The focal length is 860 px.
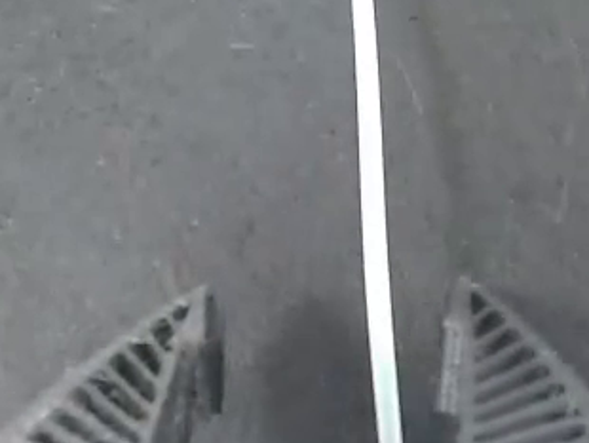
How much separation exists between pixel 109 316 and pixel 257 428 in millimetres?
30

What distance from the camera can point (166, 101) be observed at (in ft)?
0.478

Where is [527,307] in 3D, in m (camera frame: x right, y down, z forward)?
(0.036, 0.013, 0.134)

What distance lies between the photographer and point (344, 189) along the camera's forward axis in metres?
0.140

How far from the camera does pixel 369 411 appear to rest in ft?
0.433

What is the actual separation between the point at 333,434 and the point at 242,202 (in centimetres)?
3.9

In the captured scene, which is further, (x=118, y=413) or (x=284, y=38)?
(x=284, y=38)

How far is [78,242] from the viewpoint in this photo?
140 mm

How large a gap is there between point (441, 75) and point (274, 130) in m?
0.030

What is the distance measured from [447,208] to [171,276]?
0.150 ft

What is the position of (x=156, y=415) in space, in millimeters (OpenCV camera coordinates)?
(-16, 23, 103)

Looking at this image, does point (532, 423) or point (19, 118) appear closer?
point (532, 423)

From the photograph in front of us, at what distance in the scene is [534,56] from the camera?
144 millimetres

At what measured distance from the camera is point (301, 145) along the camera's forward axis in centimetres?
14.2

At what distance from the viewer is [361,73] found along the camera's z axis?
0.145 meters

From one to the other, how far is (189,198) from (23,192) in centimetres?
2.8

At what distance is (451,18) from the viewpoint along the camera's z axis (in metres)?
0.147

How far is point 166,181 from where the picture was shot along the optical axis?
142mm

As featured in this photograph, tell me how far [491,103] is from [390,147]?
1.8 cm

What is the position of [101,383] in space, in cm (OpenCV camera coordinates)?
(-2.4, 2.0, 10.8)

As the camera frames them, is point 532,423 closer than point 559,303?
Yes
